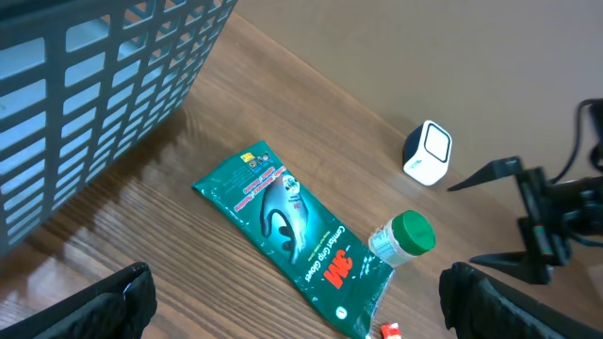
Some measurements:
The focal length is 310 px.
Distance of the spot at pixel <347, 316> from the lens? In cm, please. about 39.0 cm
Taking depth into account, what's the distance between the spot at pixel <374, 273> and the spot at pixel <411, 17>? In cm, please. about 50.9 cm
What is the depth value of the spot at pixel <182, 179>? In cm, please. about 39.1 cm
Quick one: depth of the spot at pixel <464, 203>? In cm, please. about 75.7 cm
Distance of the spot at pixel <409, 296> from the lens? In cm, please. about 48.1 cm
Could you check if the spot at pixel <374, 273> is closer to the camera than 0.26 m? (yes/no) no
